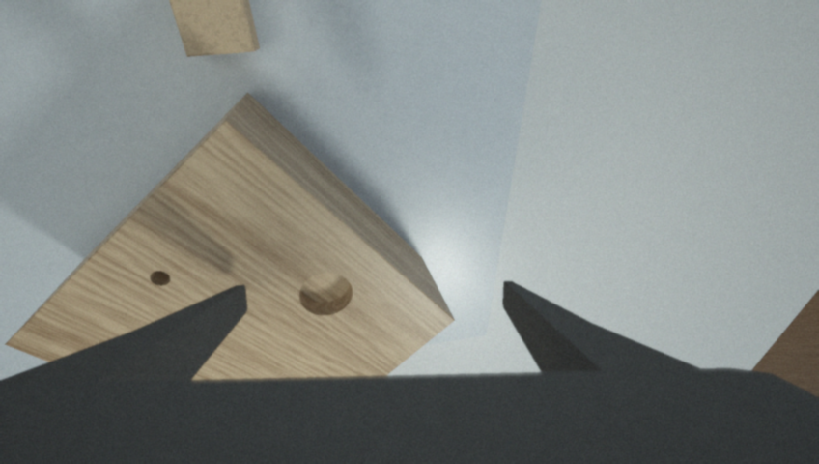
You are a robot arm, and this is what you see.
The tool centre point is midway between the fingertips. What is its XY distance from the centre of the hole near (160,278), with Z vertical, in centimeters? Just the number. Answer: 9
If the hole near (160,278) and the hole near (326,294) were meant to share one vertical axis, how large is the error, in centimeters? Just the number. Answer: 7
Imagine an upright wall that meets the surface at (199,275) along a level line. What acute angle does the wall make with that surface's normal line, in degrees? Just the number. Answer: 0
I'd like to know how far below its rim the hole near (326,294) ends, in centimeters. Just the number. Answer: 1
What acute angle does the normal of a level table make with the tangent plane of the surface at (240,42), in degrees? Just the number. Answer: 90
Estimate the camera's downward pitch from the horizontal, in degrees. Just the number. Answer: 59
